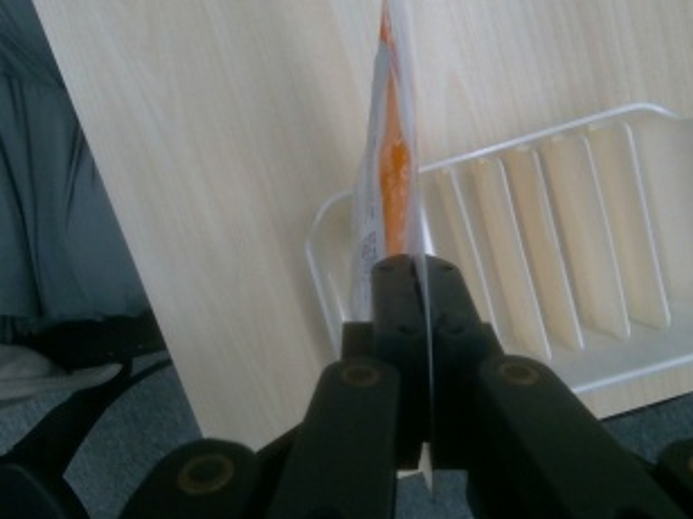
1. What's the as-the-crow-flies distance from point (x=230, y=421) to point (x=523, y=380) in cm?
33.7
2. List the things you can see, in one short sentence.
I can see a black gripper, an orange and clear packet, a clear ridged tray, a light wood-look table, grey fabric and a dark carpet.
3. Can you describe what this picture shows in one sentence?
My black gripper is holding a thin plastic packet with orange on it above a light wood-look table, beside a clear ridged plastic tray.
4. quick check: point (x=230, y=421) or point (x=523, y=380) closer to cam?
point (x=523, y=380)
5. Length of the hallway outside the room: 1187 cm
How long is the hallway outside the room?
The hallway outside the room is 1187 cm long.
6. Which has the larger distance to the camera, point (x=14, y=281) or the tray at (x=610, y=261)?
point (x=14, y=281)
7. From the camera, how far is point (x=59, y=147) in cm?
41.5
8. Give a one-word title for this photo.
Gripping
